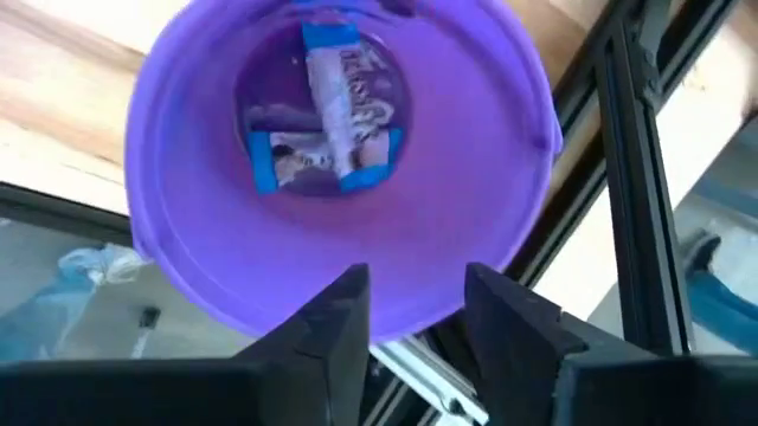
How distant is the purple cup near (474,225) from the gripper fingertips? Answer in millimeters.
Distance is 79 mm.
